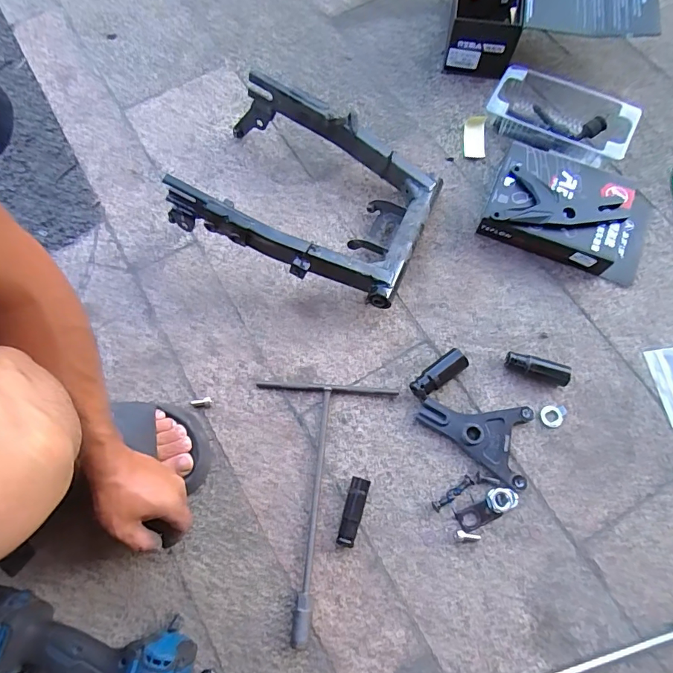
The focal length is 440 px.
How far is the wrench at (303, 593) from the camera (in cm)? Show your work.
Edge pixels: (392, 389), (296, 649)
Real size across the line of sight: about 32.4 cm
Size in pixels = sqrt((392 - 296)^2 + (649 - 389)^2) = 277 px
Depth = focal length * real size / size in pixels = 440 * 32.4 / 277 = 51.5 cm
